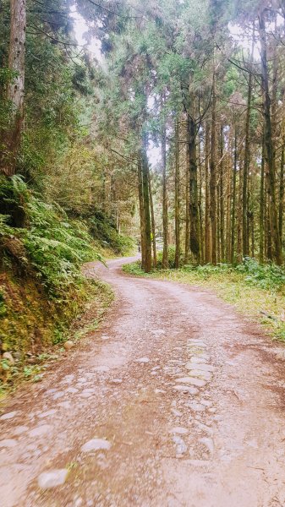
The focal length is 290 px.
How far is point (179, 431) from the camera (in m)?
2.23
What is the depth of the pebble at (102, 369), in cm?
343.0
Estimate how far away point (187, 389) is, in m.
2.88
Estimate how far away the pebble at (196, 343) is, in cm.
418.4
